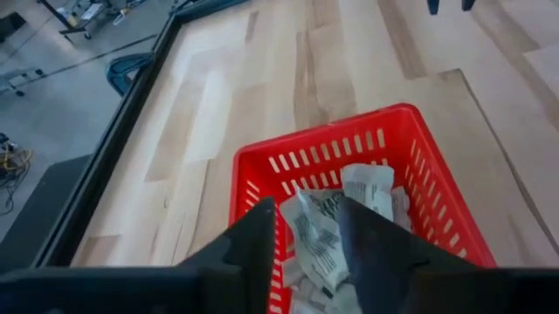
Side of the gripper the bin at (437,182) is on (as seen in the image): right
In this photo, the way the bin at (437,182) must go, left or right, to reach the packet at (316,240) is left.
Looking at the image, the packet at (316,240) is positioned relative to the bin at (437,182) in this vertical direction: down.
